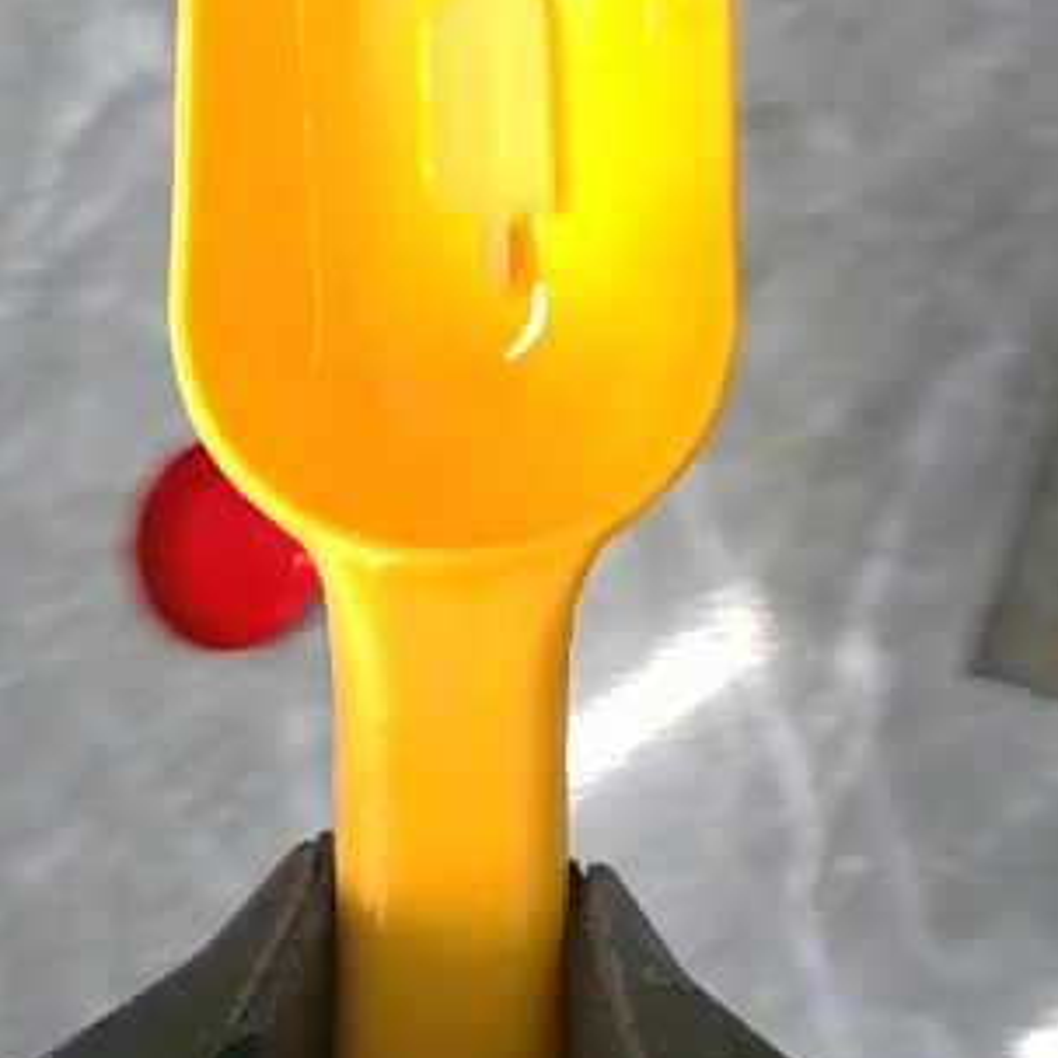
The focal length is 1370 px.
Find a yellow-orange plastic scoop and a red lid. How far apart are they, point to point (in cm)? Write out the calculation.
Yellow-orange plastic scoop: at (452, 253), depth ≈ 13.6 cm
Red lid: at (228, 577), depth ≈ 42.4 cm
Gap across the image ≈ 8.4 cm
Depth gap = 42.4 - 13.6 = 28.8 cm
Straight-line distance = √(gap across the image² + depth gap²) = √(8.4² + 28.8²) = 30.0 cm
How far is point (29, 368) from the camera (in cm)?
44.7
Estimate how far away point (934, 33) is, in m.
0.360
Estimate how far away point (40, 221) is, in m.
0.444
